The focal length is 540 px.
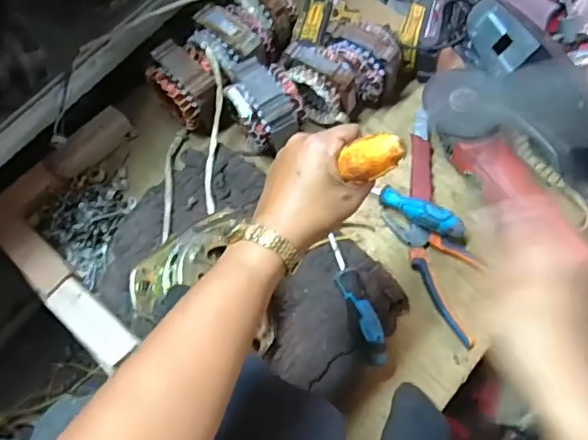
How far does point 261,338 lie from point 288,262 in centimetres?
23.6

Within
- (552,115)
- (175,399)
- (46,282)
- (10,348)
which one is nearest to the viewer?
(175,399)

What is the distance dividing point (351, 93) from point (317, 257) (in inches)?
8.60

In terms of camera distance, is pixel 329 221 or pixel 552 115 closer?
pixel 329 221

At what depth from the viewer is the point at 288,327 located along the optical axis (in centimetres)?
65.3

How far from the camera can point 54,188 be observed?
742 mm

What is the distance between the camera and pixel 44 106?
72.6 cm

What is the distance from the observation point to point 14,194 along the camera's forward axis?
0.727 meters

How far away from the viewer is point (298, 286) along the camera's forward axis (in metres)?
0.669

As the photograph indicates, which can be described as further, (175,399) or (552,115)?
(552,115)

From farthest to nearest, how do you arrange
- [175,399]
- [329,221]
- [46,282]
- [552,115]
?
[46,282] → [552,115] → [329,221] → [175,399]

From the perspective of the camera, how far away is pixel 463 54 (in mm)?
731

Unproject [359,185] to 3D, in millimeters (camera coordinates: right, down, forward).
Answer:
(52, -28, 419)

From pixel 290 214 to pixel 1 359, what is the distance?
804 mm

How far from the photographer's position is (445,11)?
28.06 inches

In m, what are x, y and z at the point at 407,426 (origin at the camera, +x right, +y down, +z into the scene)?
(0.120, 0.213, 0.586)

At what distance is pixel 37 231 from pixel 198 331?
1.562ft

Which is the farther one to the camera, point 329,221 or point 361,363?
point 361,363

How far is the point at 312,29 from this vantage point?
0.761 meters

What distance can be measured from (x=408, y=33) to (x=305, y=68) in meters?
0.156

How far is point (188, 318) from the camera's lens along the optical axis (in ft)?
1.155

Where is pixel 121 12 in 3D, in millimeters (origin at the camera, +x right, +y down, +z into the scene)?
(-240, -293, 747)

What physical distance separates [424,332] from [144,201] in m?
0.392
